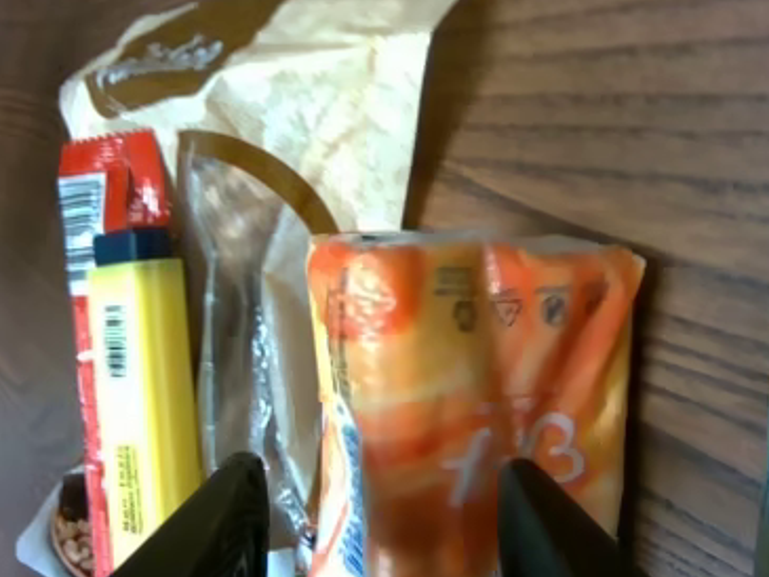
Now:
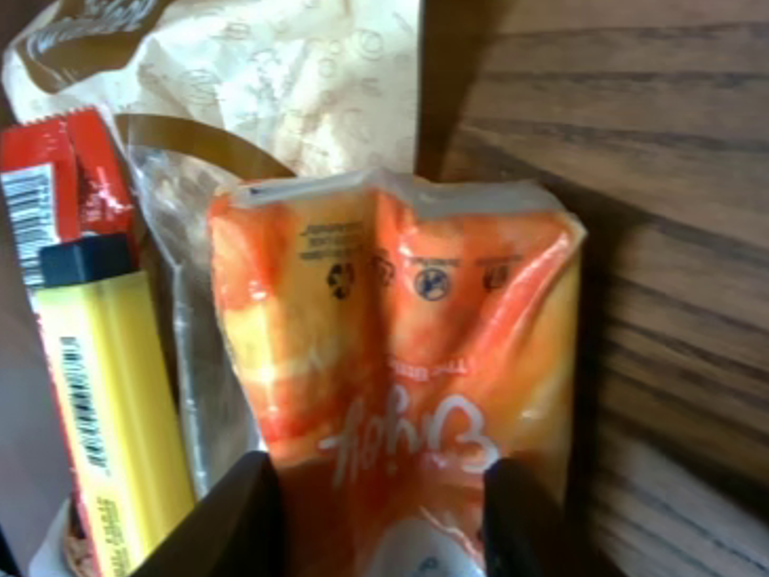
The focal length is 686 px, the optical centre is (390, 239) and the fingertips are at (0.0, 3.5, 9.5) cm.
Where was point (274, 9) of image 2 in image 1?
[317, 62]
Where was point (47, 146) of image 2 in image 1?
[103, 158]
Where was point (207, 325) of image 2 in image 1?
[230, 306]
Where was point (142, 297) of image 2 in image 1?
[178, 280]
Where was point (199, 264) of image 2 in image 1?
[230, 256]
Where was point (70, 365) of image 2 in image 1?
[111, 330]
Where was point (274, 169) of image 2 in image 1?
[300, 185]
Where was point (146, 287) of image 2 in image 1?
[181, 272]
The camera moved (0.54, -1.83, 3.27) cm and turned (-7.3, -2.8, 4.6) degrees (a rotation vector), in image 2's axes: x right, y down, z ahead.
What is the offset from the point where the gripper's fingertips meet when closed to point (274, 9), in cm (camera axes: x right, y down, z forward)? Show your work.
Match in image 1: (317, 62)
Lens distortion: small
Corrected for the turn = (317, 62) rotated by (7.3, 2.8, -4.6) degrees = (330, -28)
Disparity in x = 330 - 274 = 56 px
Pixels from centre = 330 - 390 = -60 px
Depth = (focal length × move right - pixels from centre × move ahead) / disparity = (686 × 0.54 - (-60) × 3.27) / 56 = (370.44 - (-196.2)) / 56 = 566.64 / 56 = 10.1 cm
Right of the camera = (x - centre x) × depth / focal length = (274 - 390) × 10.1 / 686 = -1.7 cm
Down from the camera = (y - centre y) × depth / focal length = (9 - 239) × 10.1 / 686 = -3.4 cm
Offset = (right, down, depth) - fingertips = (-1.7, -3.4, 10.1) - (0.0, 3.5, 9.5) = (-1.7, -6.9, 0.6) cm
Would the fingertips close on that exact spot? no
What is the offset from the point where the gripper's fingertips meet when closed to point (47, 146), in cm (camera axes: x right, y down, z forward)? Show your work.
Match in image 1: (103, 158)
Lens distortion: small
Corrected for the turn = (103, 158) rotated by (7.3, 2.8, -4.6) degrees = (127, 92)
Disparity in x = 127 - 47 = 80 px
Pixels from centre = 127 - 390 = -263 px
Depth = (focal length × move right - pixels from centre × move ahead) / disparity = (686 × 0.54 - (-263) × 3.27) / 80 = (370.44 - (-860.01)) / 80 = 1230.45 / 80 = 15.4 cm
Right of the camera = (x - centre x) × depth / focal length = (47 - 390) × 15.4 / 686 = -7.7 cm
Down from the camera = (y - centre y) × depth / focal length = (146 - 239) × 15.4 / 686 = -2.1 cm
Offset = (right, down, depth) - fingertips = (-7.7, -2.1, 15.4) - (0.0, 3.5, 9.5) = (-7.7, -5.6, 5.9) cm
Would the fingertips close on that exact spot? no
